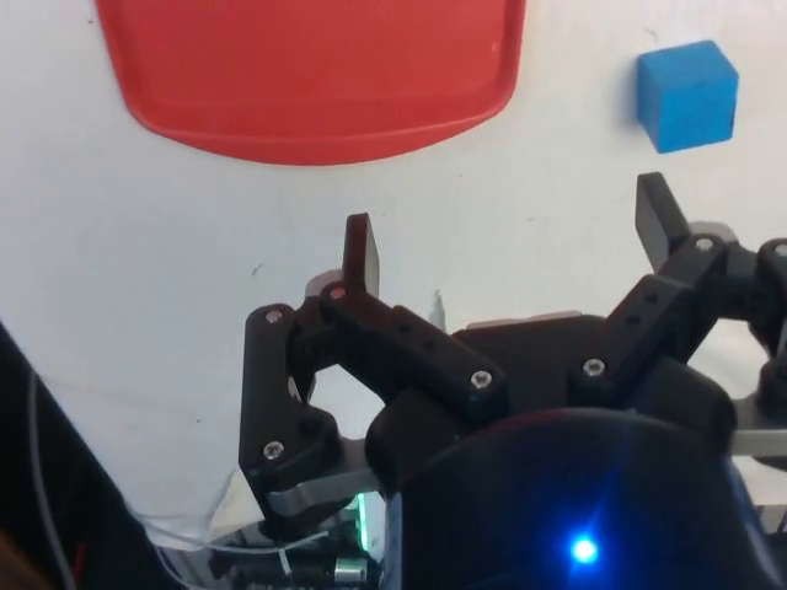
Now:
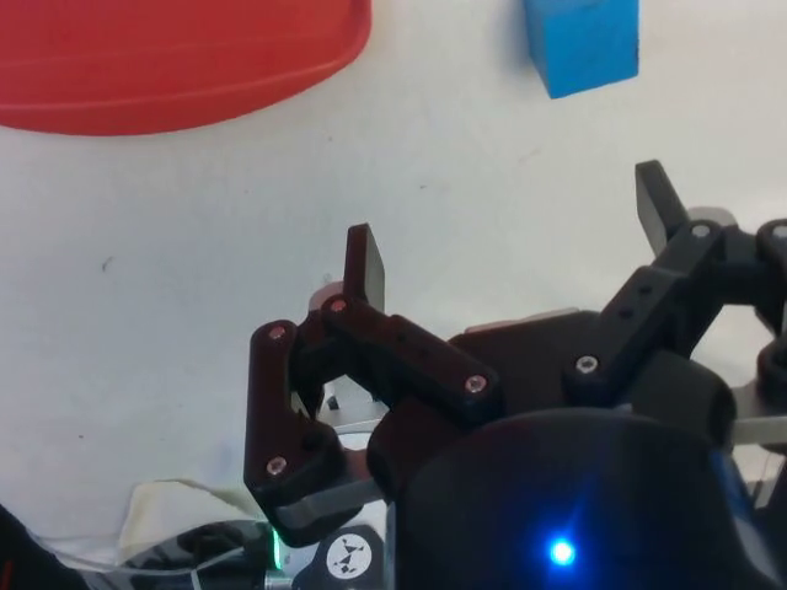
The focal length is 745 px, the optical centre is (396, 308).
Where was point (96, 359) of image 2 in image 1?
[228, 352]
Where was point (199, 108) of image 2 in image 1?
[370, 146]
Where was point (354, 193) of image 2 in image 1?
[473, 221]
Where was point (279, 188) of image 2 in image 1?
[412, 214]
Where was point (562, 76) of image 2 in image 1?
[669, 136]
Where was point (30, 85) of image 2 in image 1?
[236, 120]
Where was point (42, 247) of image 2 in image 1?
[207, 252]
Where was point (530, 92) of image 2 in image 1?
[637, 147]
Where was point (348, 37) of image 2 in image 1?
[495, 95]
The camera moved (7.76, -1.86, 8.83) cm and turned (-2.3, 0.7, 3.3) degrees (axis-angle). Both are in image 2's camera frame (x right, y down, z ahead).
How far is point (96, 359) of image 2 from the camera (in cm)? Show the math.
Same point in image 1: (228, 352)
Lens distortion: small
Corrected for the turn = (228, 352) rotated by (2.3, -0.7, -3.3) degrees = (221, 332)
Parallax in x = 221 - 96 = 125 px
Pixels from centre = 221 - 396 = -175 px
Depth = (focal length * move right - pixels from centre * move ahead) / parallax = (745 * 7.76 - (-175) * 8.83) / 125 = (5781.2 - (-1545.25)) / 125 = 7326.45 / 125 = 58.6 cm
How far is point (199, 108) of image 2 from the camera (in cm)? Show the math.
Same point in image 1: (370, 146)
Lens distortion: small
Corrected for the turn = (370, 146) rotated by (2.3, -0.7, -3.3) degrees = (350, 116)
Parallax in x = 350 - 199 = 151 px
Pixels from centre = 350 - 396 = -46 px
Depth = (focal length * move right - pixels from centre * move ahead) / parallax = (745 * 7.76 - (-46) * 8.83) / 151 = (5781.2 - (-406.18)) / 151 = 6187.38 / 151 = 41.0 cm
